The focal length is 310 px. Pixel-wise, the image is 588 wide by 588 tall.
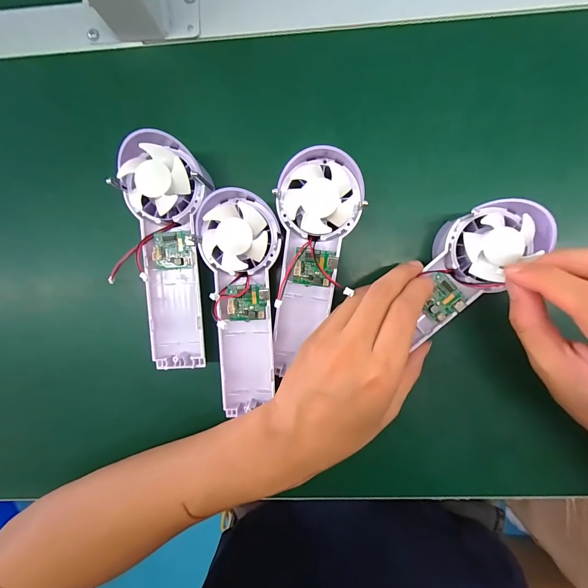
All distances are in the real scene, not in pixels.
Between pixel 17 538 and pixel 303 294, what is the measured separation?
10.78 inches

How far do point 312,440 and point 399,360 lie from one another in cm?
7.7

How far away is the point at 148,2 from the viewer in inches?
9.48

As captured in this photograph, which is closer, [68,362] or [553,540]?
[68,362]

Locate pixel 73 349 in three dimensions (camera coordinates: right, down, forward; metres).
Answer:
(-0.259, 0.065, 0.368)

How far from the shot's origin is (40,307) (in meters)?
0.275

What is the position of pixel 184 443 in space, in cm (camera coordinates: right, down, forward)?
(-8.5, 11.5, 24.1)

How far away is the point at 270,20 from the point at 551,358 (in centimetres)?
34.0

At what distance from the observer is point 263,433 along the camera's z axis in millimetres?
214

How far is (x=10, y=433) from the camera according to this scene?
0.336 m

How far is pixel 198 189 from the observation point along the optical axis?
0.244 meters

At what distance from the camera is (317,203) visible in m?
0.218

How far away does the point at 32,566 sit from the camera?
0.687ft

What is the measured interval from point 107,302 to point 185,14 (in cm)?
33.0

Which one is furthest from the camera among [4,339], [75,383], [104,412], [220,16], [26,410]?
[104,412]

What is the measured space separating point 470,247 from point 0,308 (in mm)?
324

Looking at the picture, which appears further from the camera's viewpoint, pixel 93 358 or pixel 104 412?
pixel 104 412

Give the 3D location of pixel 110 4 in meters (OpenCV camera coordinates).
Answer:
(-0.141, -0.223, 0.241)

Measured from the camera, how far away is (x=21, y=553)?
8.48 inches

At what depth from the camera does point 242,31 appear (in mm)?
274

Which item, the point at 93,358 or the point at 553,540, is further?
the point at 553,540

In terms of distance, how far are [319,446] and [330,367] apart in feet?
0.176

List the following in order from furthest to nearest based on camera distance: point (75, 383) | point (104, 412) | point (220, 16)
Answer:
1. point (104, 412)
2. point (75, 383)
3. point (220, 16)
